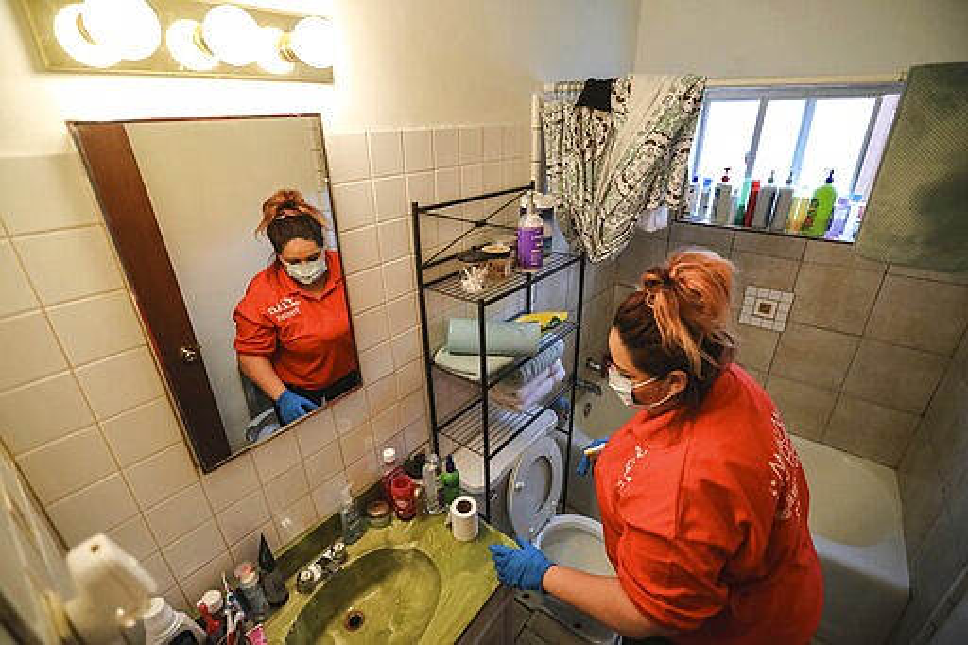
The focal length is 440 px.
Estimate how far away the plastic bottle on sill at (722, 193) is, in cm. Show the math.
Edges: (725, 167), (719, 225)
Actual size ≈ 25.9 cm
Size in pixels = √((725 - 719)² + (225 - 167)²) = 58 px
Depth = focal length × actual size / size in pixels = 440 × 25.9 / 58 = 196.5 cm
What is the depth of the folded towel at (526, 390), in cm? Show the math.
Edges: (491, 402), (566, 372)
Actual size ≈ 27.2 cm
Size in pixels = √((566 - 491)² + (402 - 372)²) = 81 px
Depth = focal length × actual size / size in pixels = 440 × 27.2 / 81 = 147.8 cm
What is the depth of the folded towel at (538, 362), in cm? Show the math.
Edges: (504, 382), (564, 342)
Actual size ≈ 23.6 cm
Size in pixels = √((564 - 504)² + (382 - 342)²) = 72 px
Depth = focal length × actual size / size in pixels = 440 × 23.6 / 72 = 144.2 cm
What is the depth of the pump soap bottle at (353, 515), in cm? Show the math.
Edges: (345, 486), (354, 542)
Actual size ≈ 15.5 cm
Size in pixels = √((354 - 345)² + (542 - 486)²) = 57 px
Depth = focal length × actual size / size in pixels = 440 × 15.5 / 57 = 119.6 cm
